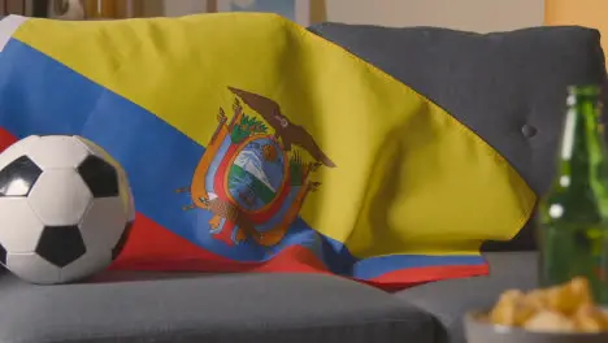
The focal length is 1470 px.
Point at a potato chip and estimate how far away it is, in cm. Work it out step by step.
Pixel: (550, 322)
Edges: (526, 321), (574, 325)
Span in the image = sqrt((574 - 526)^2 + (325 - 321)^2) = 48 px
Physical span: about 3.8 cm
Distance = focal length * physical span / span in the image = 1470 * 3.8 / 48 = 116.4 cm
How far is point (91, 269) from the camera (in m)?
1.720
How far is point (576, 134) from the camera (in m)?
1.377
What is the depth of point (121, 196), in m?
1.733
